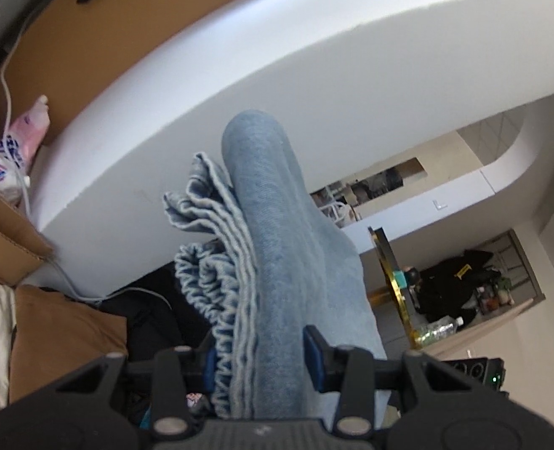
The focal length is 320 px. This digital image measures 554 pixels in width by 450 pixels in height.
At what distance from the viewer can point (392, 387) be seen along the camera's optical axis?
0.091 m

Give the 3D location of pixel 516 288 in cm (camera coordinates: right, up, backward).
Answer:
(206.4, -46.5, -207.6)

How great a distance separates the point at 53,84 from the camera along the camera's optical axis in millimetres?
517

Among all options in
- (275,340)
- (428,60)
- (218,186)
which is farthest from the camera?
(428,60)

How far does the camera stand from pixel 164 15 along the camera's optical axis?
49.5 centimetres

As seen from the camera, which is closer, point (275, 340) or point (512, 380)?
point (275, 340)

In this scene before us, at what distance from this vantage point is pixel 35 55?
17.49 inches

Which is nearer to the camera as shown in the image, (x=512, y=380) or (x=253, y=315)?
(x=253, y=315)

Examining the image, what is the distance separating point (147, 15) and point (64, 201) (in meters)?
0.401

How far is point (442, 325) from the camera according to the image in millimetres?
997

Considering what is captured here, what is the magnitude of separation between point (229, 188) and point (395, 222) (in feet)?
6.211

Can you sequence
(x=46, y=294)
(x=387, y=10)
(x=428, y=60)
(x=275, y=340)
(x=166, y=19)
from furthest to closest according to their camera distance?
1. (x=166, y=19)
2. (x=46, y=294)
3. (x=428, y=60)
4. (x=387, y=10)
5. (x=275, y=340)

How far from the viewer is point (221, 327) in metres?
0.128

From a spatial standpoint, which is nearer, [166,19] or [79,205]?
[79,205]

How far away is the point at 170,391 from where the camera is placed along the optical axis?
7.0cm

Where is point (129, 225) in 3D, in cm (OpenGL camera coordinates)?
(-23.2, 0.5, -45.8)

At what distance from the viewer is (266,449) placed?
4.9cm

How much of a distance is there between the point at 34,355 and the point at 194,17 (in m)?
0.666

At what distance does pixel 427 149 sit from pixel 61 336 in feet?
10.482

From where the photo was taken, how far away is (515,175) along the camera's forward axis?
5.470 ft

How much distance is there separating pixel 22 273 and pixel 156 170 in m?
0.303

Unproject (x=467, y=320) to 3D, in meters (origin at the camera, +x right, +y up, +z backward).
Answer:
(1.563, -0.716, -2.122)

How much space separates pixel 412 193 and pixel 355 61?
263.5cm
